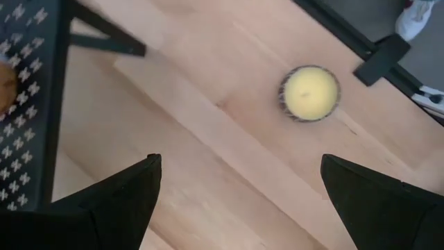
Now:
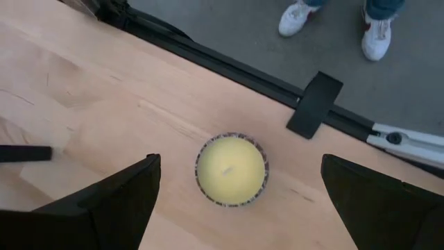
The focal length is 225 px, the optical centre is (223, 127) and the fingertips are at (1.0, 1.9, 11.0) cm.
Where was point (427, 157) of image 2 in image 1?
out of view
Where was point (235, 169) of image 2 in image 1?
[312, 95]
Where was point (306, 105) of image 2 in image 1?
[375, 59]
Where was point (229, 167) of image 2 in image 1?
[308, 92]
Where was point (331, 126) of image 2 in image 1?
[388, 81]
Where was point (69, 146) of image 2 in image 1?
[163, 49]
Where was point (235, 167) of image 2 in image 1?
[313, 93]
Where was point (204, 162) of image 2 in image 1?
[292, 83]
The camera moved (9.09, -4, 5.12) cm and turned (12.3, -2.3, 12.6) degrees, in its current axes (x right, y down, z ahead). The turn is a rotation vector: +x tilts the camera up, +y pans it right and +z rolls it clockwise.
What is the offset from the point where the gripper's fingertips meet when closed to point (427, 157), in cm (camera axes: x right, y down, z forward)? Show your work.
Match in image 1: out of view, so can't triangulate
Depth by eye ≈ 17.2 cm
Right of the camera ≈ 15.8 cm
Down from the camera ≈ 2.3 cm
From the fingertips = (right, down, depth) - fingertips = (15.8, 2.3, 17.2) - (1.0, 1.9, 11.0) = (14.8, 0.4, 6.2) cm
Between the fingers? no
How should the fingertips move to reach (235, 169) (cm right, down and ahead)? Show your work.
Match in image 1: (312, 95)
Lens distortion: small
With the camera's turn undone = (312, 95) rotated by (-12.3, 2.3, -12.6) degrees = (317, 123)
Parallax in x = 317 - 235 = 82 px
Pixels from centre = 317 - 223 = 94 px
Depth = (focal length × move right - pixels from centre × move ahead) / parallax = (225 × 9.09 - 94 × 5.12) / 82 = (2045.25 - 481.28) / 82 = 1563.97 / 82 = 19.1 cm
Right of the camera = (x - centre x) × depth / focal length = (235 - 223) × 19.1 / 225 = 1.0 cm
Down from the camera = (y - centre y) × depth / focal length = (169 - 127) × 19.1 / 225 = 3.6 cm
From the fingertips = (right, down, depth) - fingertips = (1.0, 3.6, 19.1) - (1.0, 1.9, 11.0) = (0.0, 1.7, 8.1) cm
Between the fingers? no
